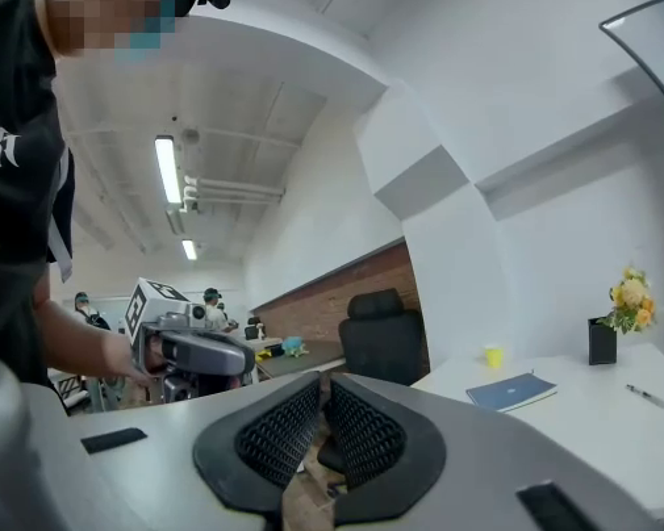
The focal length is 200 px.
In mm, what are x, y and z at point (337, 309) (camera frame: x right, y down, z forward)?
(51, 421, 1862)

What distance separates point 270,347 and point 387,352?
1083 mm

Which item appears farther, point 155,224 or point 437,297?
point 155,224

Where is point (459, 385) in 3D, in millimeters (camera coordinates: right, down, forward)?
(413, 381, 513)

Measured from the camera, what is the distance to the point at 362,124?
3.327ft

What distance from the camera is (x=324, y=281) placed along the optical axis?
2015mm

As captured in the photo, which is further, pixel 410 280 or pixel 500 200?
pixel 410 280

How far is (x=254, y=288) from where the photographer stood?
3.99 meters

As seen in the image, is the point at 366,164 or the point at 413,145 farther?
the point at 366,164

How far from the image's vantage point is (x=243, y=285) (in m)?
4.74

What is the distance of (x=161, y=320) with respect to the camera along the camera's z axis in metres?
0.18

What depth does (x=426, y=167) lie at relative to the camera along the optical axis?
757mm

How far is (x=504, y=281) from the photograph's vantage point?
0.62 metres

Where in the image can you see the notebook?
(512, 392)

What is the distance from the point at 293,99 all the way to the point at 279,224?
154.8cm

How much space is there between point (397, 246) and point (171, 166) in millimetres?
2381

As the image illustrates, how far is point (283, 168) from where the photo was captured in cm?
250.7

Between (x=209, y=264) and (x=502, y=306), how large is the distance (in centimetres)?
538.7
